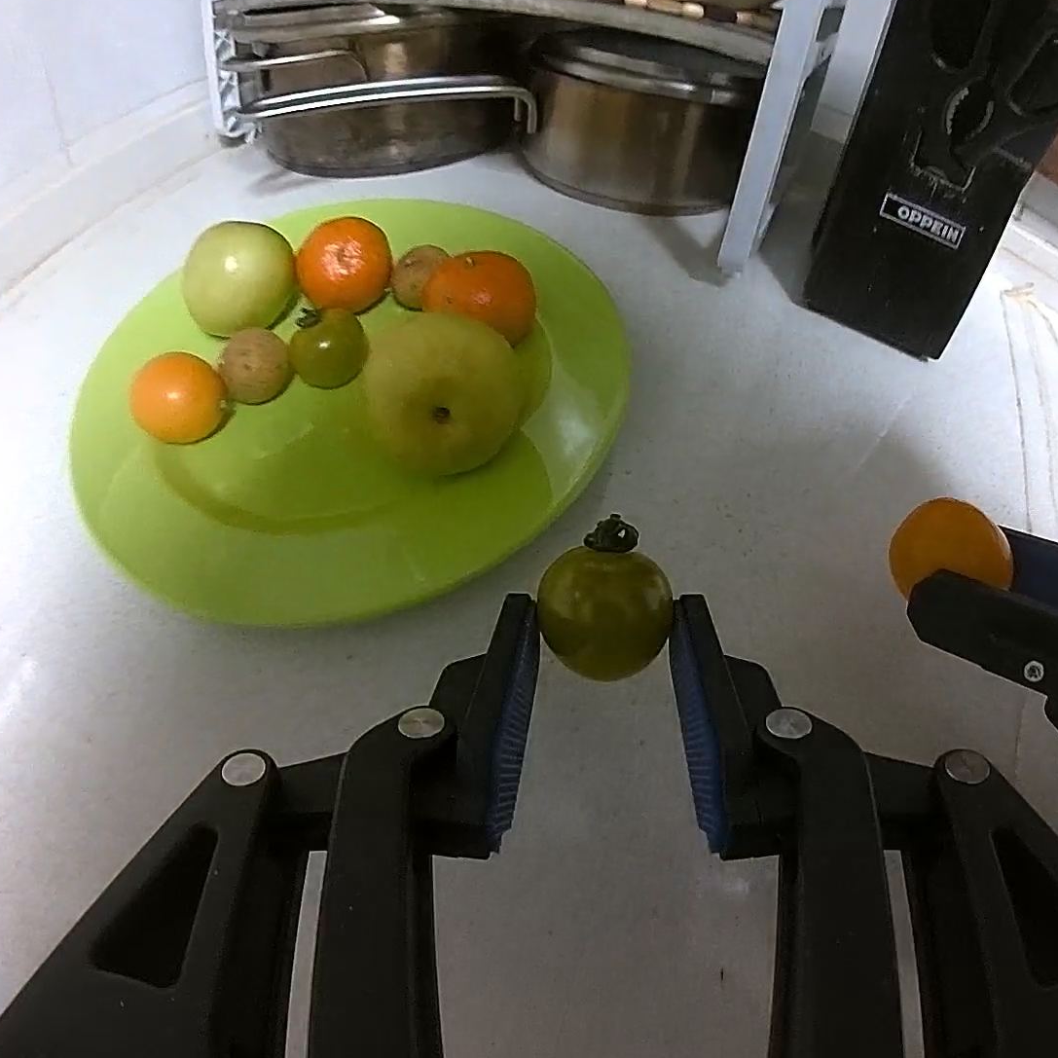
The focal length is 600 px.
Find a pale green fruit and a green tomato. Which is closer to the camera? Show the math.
Pale green fruit: pixel (445, 381), depth: about 16.1 cm
Green tomato: pixel (607, 604), depth: about 11.1 cm
Depths: 11.1 < 16.1
Closer: green tomato
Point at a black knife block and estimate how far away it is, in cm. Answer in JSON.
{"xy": [904, 244], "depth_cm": 24.7}
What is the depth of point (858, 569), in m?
0.194
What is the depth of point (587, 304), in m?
0.235
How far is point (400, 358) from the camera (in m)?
0.161
